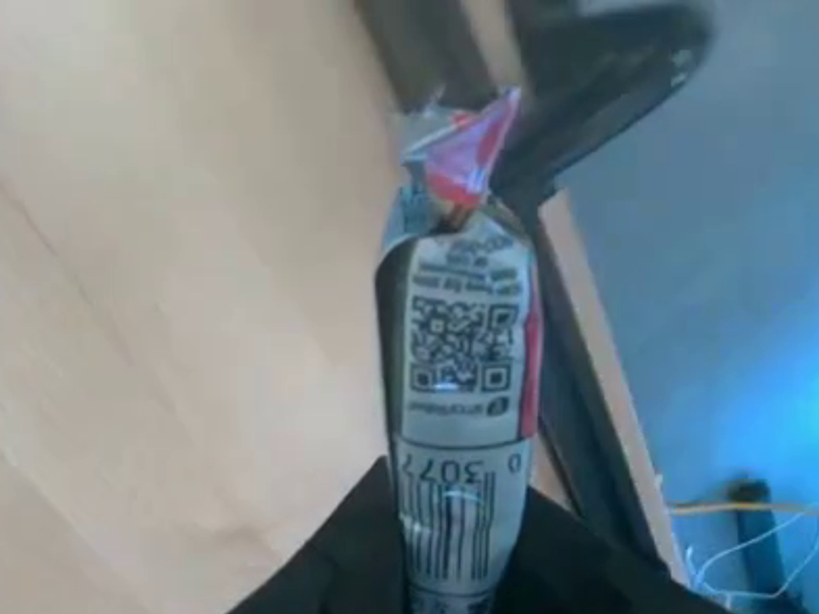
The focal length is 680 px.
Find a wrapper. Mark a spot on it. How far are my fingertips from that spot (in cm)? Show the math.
Where the fingertips would meet: pixel (433, 488), depth ~ 10.9 cm
Wrapper: pixel (457, 279), depth ~ 6.3 cm
Ahead = object depth - fingertip depth = 6.3 - 10.9 = -4.6 cm
Right of the fingertips ~ -0.2 cm
Down from the fingertips ~ -2.7 cm
Distance = sqrt(ahead**2 + right**2 + down**2) = sqrt((-4.6)**2 + (-0.2)**2 + (-2.7)**2) = 5.3 cm
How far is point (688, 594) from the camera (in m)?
0.063
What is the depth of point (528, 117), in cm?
16.8
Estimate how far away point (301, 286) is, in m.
0.199
